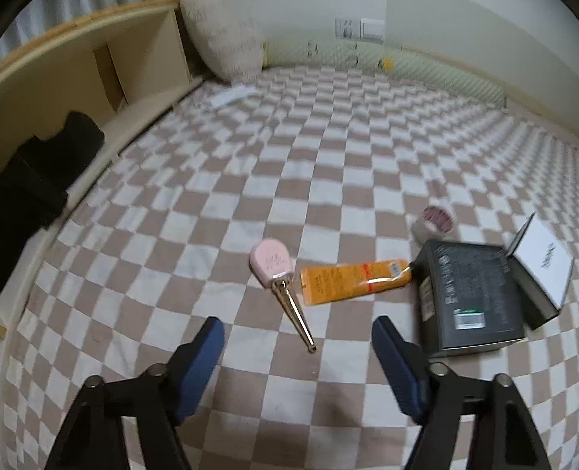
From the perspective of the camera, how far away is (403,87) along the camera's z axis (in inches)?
21.88

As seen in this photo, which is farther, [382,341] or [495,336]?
[495,336]

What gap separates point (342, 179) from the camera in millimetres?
303

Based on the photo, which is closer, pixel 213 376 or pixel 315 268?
pixel 213 376

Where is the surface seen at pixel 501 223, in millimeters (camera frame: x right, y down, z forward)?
(295, -24, 247)

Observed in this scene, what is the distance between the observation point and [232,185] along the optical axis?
0.972 ft

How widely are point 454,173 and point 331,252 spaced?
256 mm

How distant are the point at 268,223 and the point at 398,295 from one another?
15.1 centimetres

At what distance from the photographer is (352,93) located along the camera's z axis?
51.6 centimetres

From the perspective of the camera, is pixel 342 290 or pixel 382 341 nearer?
pixel 382 341

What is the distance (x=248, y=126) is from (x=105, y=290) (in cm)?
33.1

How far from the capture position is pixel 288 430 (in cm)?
13.9

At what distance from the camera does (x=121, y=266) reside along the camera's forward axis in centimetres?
22.3

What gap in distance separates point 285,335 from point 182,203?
0.196 m

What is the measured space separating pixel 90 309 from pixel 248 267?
0.603 ft

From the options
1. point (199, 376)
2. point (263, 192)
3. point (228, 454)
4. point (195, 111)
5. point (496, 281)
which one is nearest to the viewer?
point (199, 376)

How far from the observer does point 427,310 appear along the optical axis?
17.9 centimetres

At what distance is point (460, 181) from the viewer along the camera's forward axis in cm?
30.1

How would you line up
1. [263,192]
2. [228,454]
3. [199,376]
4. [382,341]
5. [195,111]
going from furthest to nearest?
[195,111] → [263,192] → [228,454] → [382,341] → [199,376]

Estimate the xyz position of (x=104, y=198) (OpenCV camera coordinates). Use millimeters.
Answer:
(-277, -61, 288)

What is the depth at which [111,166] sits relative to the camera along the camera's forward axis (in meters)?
0.335

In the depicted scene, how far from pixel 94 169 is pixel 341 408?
47.6cm

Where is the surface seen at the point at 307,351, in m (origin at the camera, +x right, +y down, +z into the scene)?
(0.014, 0.094, 0.181)
